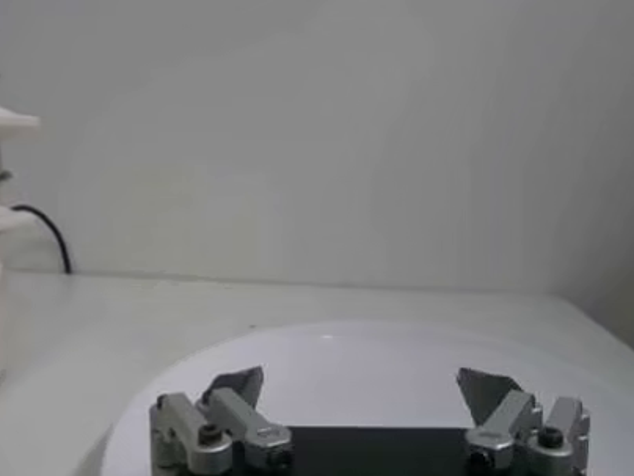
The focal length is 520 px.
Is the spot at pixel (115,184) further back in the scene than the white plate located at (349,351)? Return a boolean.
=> True
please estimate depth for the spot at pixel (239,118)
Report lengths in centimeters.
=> Maybe 61.2cm.
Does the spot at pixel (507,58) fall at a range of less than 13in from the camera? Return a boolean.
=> False
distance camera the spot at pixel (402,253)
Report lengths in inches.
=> I'd estimate 25.0in.
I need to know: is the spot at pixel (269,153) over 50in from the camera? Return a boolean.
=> False
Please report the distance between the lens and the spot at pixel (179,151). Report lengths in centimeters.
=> It's about 62.5cm away.
